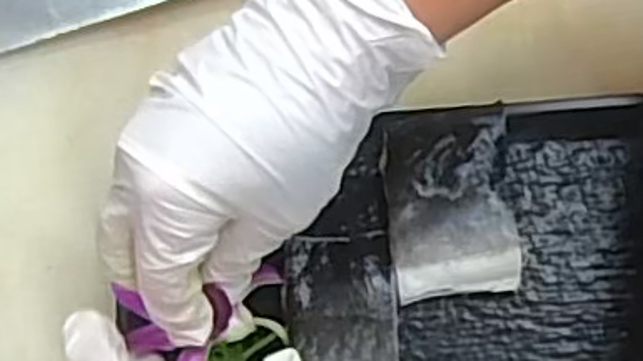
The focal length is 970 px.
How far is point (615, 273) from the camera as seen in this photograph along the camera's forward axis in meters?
0.38

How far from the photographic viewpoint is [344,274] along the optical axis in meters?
0.37

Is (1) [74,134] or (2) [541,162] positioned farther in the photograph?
(1) [74,134]

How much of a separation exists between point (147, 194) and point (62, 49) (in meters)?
0.16

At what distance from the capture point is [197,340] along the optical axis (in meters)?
0.35

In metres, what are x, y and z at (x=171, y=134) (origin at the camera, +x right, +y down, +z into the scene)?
(-0.048, -0.015, 0.310)

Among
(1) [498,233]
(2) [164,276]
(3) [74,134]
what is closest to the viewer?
(2) [164,276]

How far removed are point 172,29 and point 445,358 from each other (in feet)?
0.62

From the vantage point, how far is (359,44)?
301mm

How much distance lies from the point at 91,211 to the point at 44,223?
2.0 centimetres

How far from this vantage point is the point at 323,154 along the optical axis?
311 mm

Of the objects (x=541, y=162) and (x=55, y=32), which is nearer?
(x=541, y=162)

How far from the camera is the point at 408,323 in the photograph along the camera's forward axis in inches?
14.86

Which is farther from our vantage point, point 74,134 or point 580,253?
point 74,134

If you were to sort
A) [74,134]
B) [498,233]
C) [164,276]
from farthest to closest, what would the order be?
[74,134], [498,233], [164,276]

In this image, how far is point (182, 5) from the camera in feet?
1.42

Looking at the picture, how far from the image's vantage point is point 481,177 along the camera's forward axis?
375 millimetres

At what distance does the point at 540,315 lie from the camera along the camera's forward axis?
375 mm

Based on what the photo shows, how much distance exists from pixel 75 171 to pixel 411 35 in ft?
0.61

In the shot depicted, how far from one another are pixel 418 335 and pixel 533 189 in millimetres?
75

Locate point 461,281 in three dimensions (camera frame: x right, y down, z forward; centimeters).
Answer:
(5.4, 3.9, 37.0)

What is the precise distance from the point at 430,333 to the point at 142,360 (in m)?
0.11

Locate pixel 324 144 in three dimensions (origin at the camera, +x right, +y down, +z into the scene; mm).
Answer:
(1, -12, 310)
